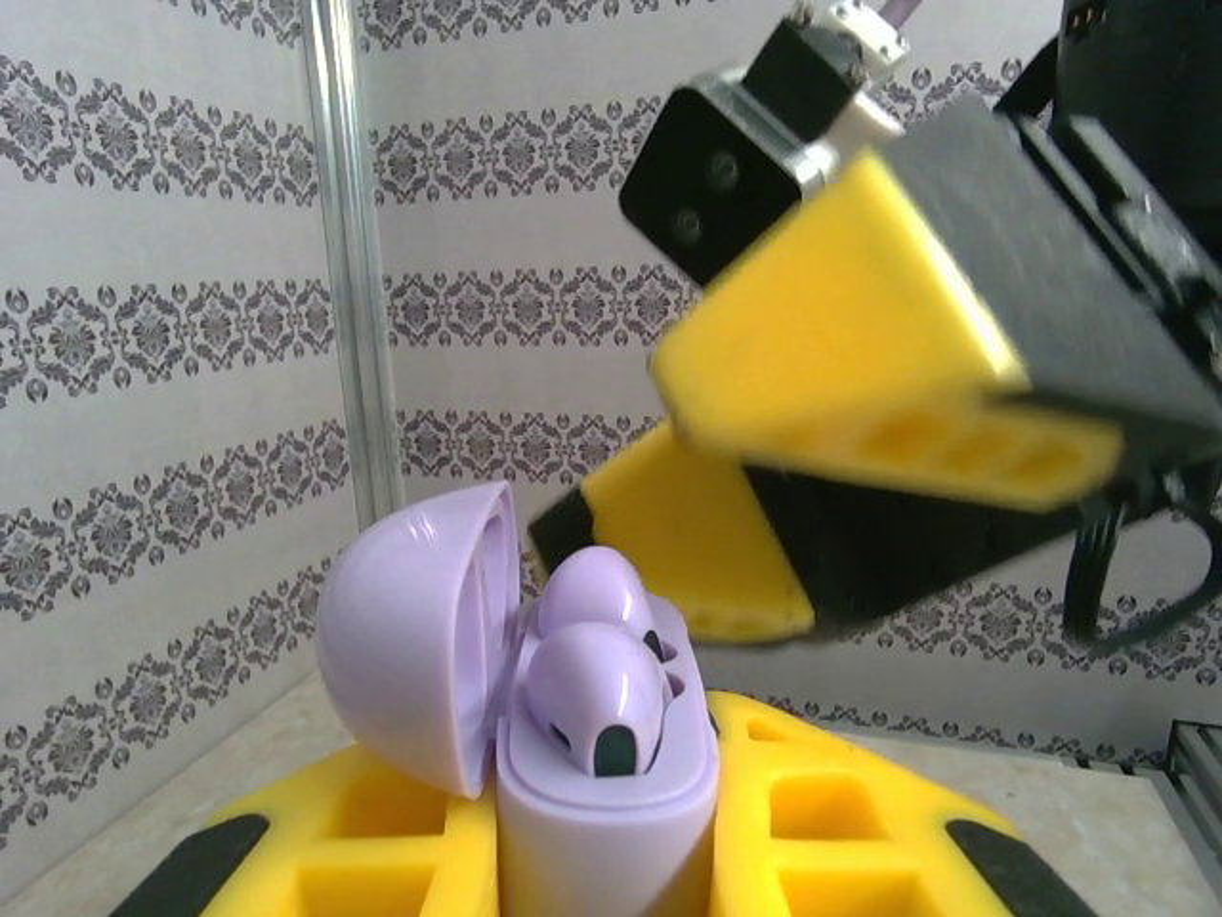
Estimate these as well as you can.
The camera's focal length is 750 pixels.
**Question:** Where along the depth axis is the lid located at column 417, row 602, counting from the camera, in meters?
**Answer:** Looks like 0.064m.

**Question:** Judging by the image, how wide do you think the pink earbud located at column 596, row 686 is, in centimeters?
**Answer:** About 1.3cm.

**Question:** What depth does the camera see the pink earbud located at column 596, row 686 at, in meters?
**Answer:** The depth is 0.063m.

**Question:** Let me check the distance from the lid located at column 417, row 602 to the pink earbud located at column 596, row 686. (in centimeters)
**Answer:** Best guess: 1.7cm.

